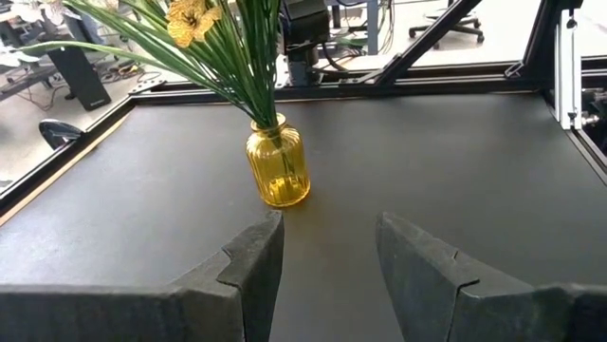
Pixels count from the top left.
gripper aperture needed for the vase, in inches?
In reality, the vase is 2.2 inches wide.
I'd like the distance from the camera to the vase. Give it in inches.
The camera sees the vase at a depth of 12.0 inches.
